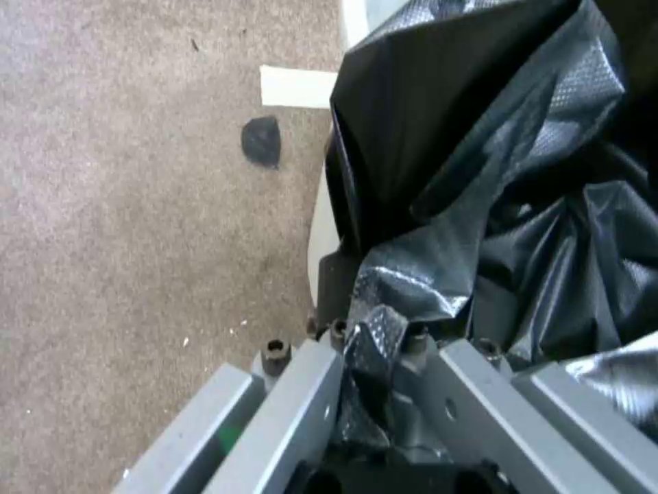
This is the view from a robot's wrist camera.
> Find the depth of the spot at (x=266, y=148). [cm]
It's about 43.6 cm away.
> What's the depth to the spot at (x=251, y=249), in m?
Roughly 0.391 m from the viewpoint.
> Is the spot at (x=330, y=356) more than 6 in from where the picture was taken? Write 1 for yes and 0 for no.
0
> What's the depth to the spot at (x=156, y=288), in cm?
35.2 cm from the camera.
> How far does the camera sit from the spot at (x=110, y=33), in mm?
Its depth is about 430 mm.
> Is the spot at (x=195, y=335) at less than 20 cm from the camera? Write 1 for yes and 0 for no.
0
